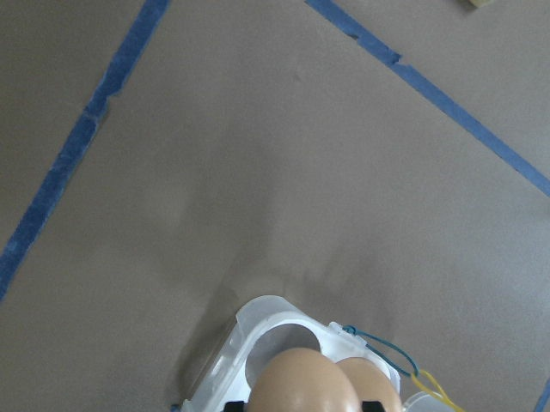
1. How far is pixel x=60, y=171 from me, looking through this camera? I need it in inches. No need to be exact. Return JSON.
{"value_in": 7}
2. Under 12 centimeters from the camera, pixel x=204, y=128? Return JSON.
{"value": false}
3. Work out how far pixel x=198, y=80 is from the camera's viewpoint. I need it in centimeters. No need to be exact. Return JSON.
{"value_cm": 21}
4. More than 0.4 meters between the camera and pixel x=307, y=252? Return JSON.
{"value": false}
